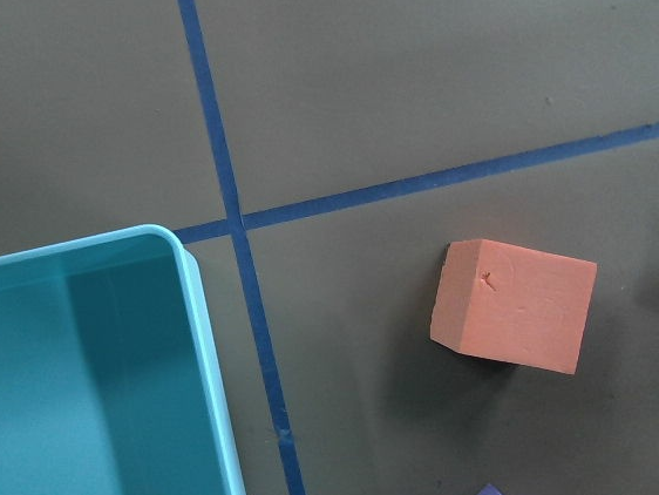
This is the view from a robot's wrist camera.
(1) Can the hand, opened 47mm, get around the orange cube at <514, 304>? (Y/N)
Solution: N
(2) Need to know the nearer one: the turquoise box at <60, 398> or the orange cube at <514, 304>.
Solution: the orange cube
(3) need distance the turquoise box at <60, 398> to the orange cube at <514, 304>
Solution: 27.1cm
